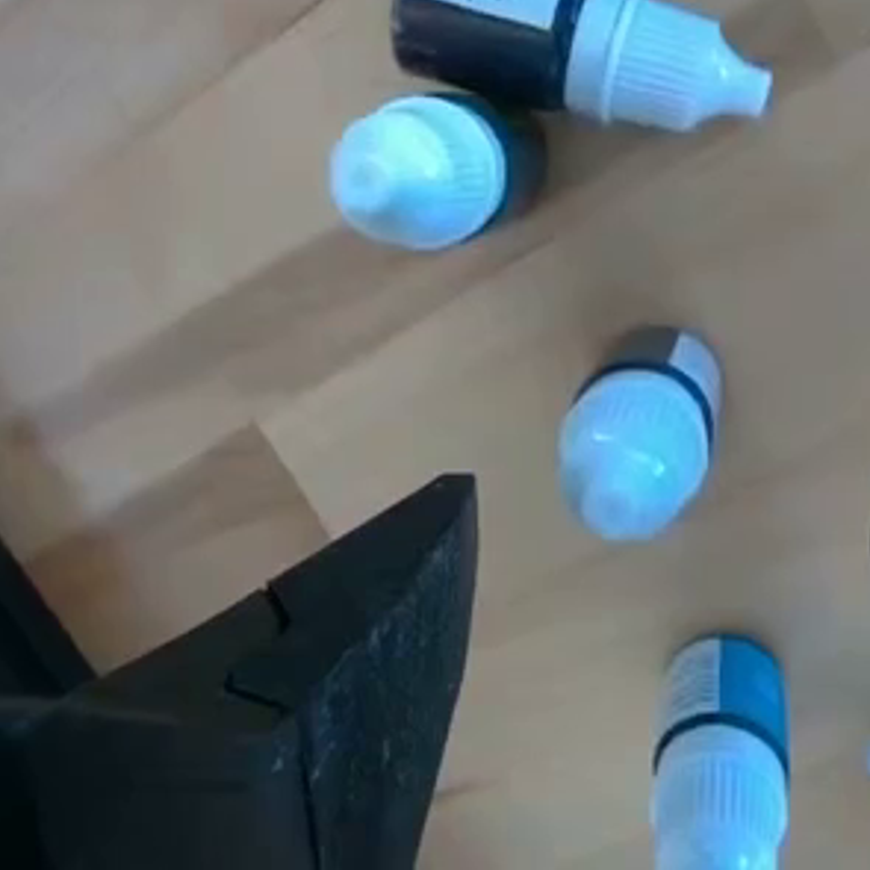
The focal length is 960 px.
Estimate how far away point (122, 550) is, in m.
0.166
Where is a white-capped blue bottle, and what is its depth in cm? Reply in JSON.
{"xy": [644, 417], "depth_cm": 12.0}
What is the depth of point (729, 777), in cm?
12.4
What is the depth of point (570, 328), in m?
0.143
